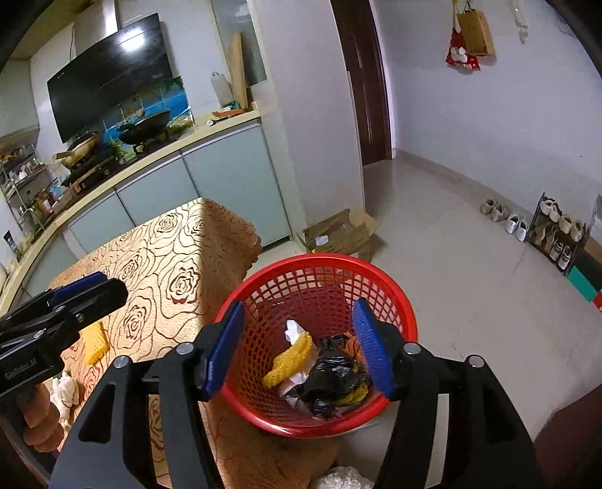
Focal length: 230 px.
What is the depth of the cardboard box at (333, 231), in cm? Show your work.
True span ≈ 27.5 cm
Edges: (309, 227), (369, 237)
Span in the image = √((369 - 309)² + (237 - 227)²) = 61 px
Depth = focal length × true span / span in the image = 230 × 27.5 / 61 = 103.7 cm
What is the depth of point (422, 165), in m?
1.82
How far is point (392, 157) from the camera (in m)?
2.09
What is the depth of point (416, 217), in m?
1.33
